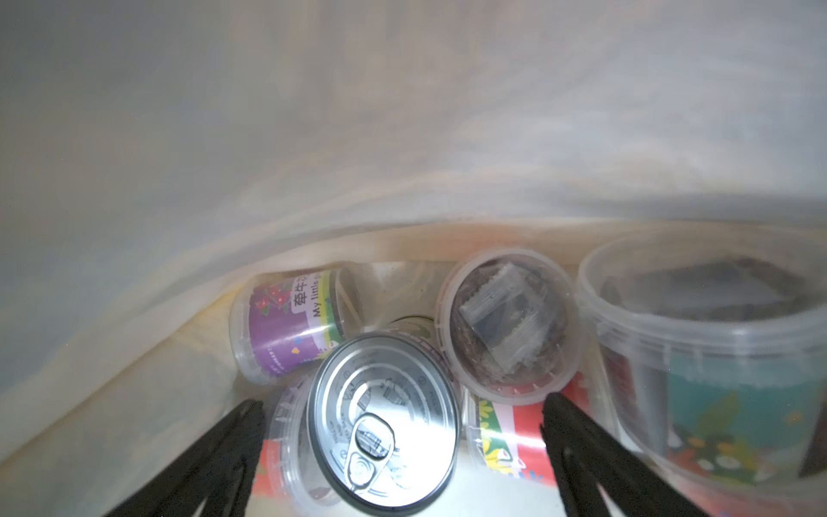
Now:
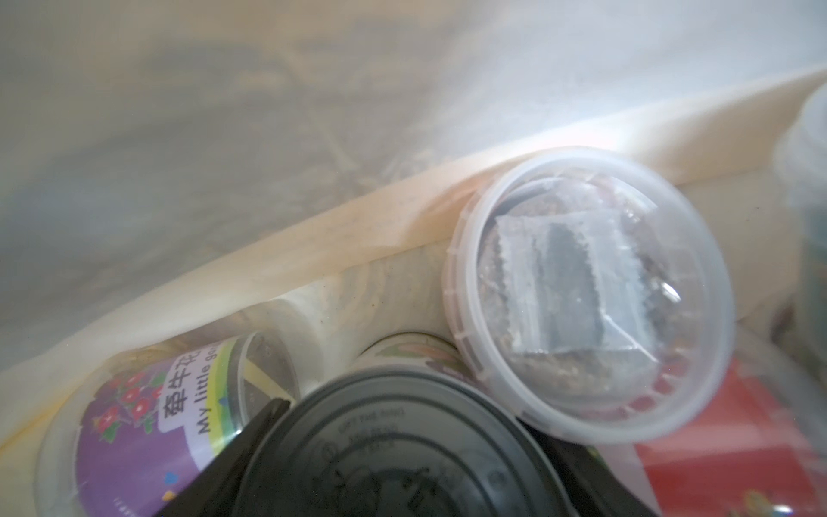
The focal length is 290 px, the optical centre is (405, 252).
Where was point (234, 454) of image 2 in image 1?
on the gripper
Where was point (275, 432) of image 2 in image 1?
on the gripper
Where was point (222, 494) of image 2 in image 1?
on the gripper
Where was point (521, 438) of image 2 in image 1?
on the gripper
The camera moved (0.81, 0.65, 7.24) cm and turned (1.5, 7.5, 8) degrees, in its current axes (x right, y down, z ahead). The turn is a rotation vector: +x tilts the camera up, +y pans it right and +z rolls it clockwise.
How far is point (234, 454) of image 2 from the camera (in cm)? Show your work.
Match in image 1: it moves with the camera, so can't triangulate
Depth ≈ 7.0 cm
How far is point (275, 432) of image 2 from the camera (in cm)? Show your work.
Match in image 1: it moves with the camera, so can't triangulate
Depth ≈ 6.5 cm
